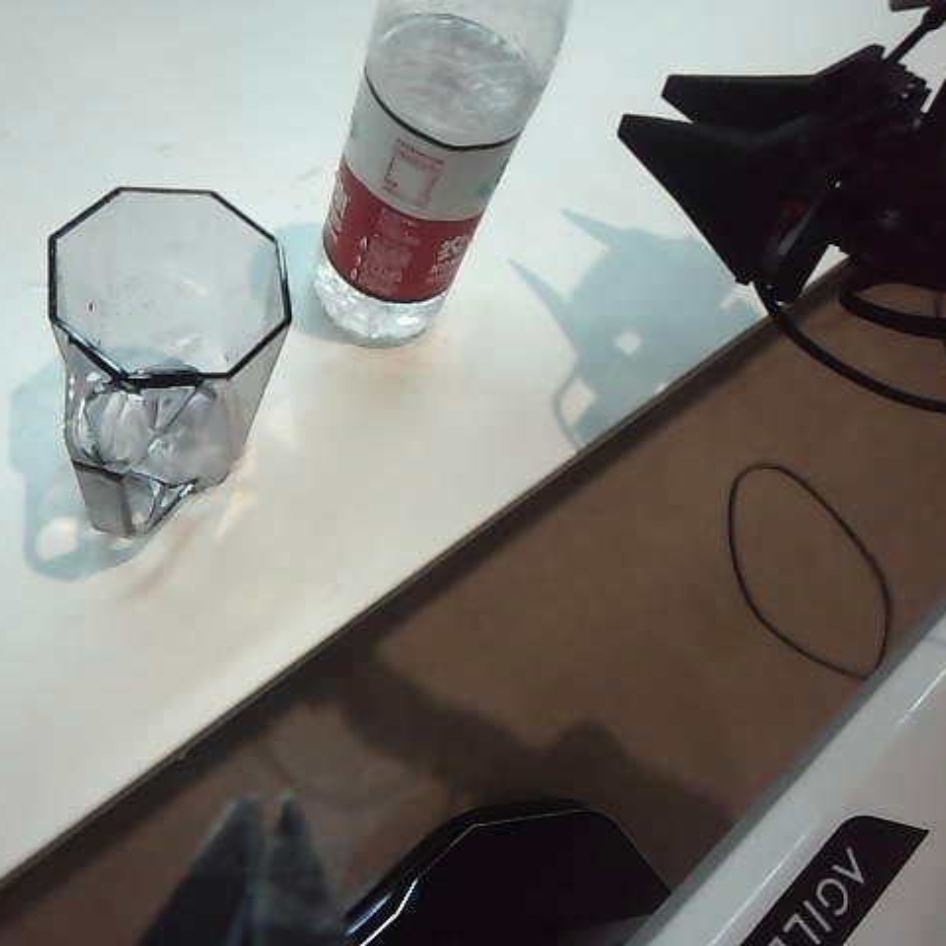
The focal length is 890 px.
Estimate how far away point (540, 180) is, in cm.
49.7
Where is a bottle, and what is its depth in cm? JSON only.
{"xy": [422, 176], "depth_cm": 33.1}
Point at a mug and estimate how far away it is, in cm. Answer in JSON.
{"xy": [164, 355], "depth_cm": 39.9}
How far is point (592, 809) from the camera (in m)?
0.885
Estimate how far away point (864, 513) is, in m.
1.174
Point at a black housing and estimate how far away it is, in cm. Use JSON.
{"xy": [513, 878], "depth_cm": 81.1}
